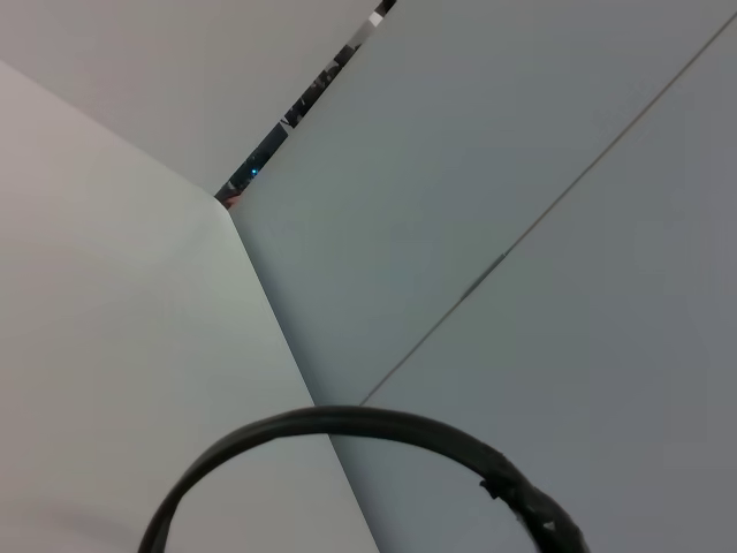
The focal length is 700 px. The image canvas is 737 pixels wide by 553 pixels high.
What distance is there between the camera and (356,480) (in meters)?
0.535

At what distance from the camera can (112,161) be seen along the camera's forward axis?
2.235 ft

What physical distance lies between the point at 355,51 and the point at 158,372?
1.621 feet

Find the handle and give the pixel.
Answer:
[380,432]

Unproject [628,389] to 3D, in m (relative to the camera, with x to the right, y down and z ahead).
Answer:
(0.151, 0.067, 0.422)

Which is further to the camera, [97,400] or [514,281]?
[514,281]

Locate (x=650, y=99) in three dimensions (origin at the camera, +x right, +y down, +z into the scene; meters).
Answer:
(0.193, -0.126, 0.497)

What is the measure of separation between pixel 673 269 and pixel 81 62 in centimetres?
58.4

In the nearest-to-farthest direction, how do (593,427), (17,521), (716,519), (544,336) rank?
(17,521), (716,519), (593,427), (544,336)

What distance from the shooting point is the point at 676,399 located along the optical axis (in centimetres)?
40.1

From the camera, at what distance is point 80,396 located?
0.376 m

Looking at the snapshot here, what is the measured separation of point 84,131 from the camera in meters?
0.692

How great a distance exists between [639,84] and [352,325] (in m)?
0.298

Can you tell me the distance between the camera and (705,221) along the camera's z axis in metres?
0.433

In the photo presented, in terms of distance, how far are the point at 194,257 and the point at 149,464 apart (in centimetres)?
30.1

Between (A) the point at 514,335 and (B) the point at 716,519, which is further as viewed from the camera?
(A) the point at 514,335

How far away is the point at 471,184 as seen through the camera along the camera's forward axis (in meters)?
0.586

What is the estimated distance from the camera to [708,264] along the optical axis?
0.421 meters
